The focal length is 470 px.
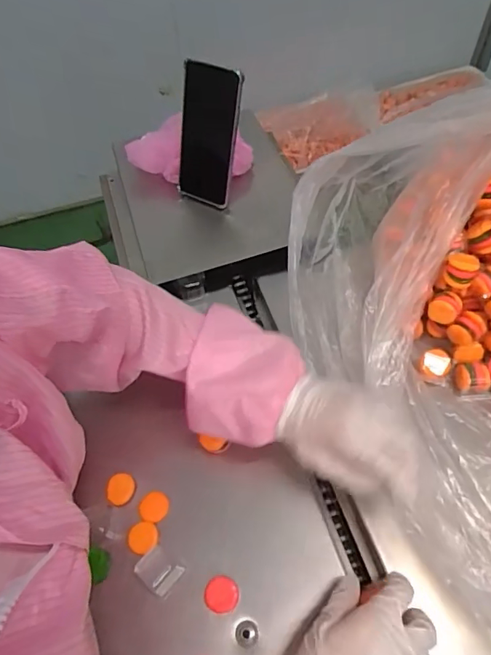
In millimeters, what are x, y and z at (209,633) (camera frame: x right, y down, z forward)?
(-31, 264, 409)

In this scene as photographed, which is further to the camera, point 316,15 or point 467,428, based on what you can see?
point 316,15

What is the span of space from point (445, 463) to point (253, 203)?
1.703 feet

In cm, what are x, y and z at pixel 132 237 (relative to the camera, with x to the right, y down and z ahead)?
(-18.9, -15.0, 79.4)

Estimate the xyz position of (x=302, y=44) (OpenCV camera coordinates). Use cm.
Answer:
(15.4, -76.6, 128.0)

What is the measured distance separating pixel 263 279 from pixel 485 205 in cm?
27.2

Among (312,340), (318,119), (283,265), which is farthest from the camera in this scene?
(318,119)

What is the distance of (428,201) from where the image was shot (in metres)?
0.486

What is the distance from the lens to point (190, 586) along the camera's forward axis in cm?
43.2

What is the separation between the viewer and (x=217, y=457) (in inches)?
19.28

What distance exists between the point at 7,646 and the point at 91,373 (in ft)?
0.806

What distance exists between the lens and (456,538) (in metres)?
0.387

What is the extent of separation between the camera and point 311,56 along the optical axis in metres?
1.345

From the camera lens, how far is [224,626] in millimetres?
411

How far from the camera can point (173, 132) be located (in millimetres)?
681

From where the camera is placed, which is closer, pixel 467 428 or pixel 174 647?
pixel 174 647

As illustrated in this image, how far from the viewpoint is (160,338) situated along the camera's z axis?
1.344ft

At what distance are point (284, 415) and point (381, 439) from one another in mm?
78

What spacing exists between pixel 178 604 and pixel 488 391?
0.377 meters

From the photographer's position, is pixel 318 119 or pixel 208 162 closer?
pixel 208 162

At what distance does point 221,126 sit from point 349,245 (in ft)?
0.746

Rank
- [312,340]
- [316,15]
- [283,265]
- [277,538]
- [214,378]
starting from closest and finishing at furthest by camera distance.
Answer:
[214,378] → [277,538] → [312,340] → [283,265] → [316,15]

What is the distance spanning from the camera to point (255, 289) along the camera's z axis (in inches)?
24.65
